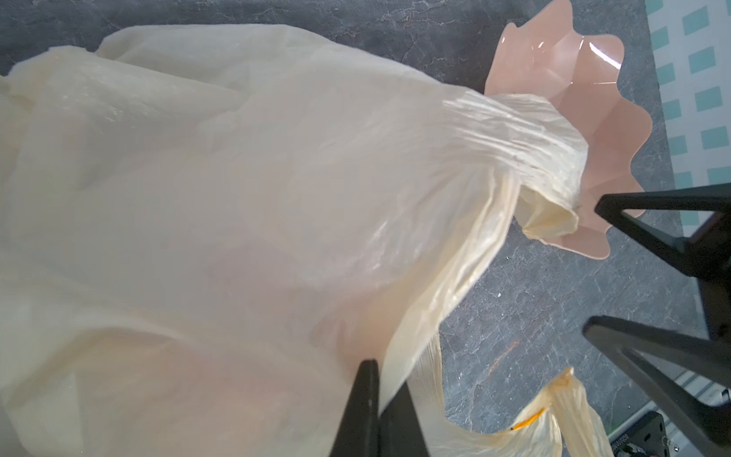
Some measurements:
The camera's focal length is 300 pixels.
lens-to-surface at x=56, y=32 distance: 20.3 cm
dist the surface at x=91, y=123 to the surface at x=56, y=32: 6.9 cm
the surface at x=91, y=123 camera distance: 19.7 cm
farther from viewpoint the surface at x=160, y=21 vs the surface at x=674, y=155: the surface at x=674, y=155
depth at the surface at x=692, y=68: 47.3 cm
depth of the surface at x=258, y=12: 24.9 cm
